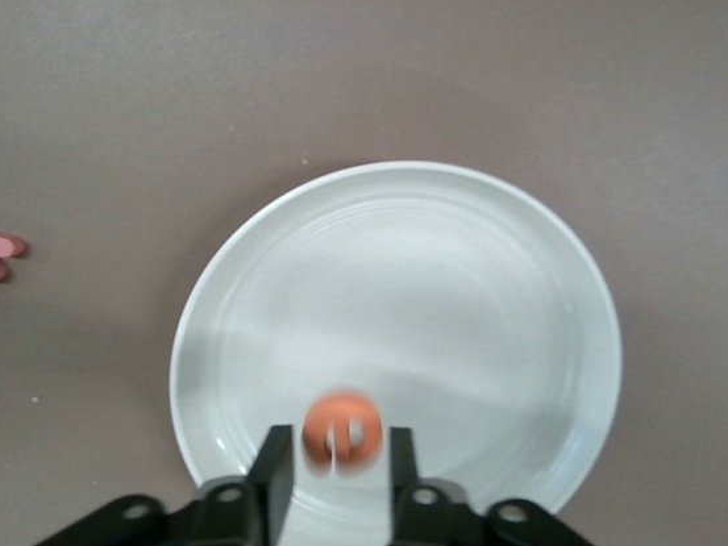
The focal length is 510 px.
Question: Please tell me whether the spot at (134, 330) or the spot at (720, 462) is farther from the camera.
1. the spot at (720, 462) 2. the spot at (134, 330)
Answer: 1. the spot at (720, 462)

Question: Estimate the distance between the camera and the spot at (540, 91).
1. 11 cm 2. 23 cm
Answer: 2. 23 cm

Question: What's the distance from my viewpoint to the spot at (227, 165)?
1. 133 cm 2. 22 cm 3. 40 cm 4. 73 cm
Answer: 2. 22 cm

